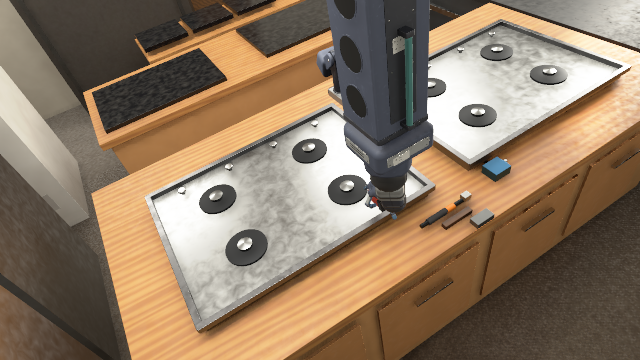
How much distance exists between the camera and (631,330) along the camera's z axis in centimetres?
226.6

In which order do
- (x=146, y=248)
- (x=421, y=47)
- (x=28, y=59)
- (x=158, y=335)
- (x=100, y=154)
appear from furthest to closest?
(x=28, y=59), (x=100, y=154), (x=146, y=248), (x=158, y=335), (x=421, y=47)

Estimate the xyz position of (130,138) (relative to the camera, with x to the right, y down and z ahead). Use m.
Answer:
(-1.420, -0.311, 3.075)

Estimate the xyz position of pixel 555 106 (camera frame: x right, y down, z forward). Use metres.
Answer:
(1.283, -0.400, 2.234)

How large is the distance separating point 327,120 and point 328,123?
3.1 centimetres

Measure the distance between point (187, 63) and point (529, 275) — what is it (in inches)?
123.18

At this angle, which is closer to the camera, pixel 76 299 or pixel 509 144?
pixel 509 144

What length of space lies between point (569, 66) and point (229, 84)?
2371 mm

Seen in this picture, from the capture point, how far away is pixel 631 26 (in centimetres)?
273.6

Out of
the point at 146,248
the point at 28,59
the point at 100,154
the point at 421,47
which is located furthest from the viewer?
the point at 28,59

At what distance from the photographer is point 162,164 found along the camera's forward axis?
2537mm

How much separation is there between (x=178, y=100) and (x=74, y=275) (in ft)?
4.74

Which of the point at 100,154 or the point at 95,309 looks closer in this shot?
the point at 95,309

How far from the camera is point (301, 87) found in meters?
3.68

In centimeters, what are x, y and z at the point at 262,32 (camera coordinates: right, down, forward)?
(-52.9, -135.8, 377.6)

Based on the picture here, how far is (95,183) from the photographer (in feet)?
13.05

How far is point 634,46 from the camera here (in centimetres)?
257.6

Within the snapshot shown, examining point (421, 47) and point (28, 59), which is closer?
point (421, 47)

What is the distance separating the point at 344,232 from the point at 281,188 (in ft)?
1.50

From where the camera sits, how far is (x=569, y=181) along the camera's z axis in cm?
212.7

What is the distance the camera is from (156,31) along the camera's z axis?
13.829 feet

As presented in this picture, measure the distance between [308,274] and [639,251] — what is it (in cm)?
219.6

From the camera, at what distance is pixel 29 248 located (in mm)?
2250
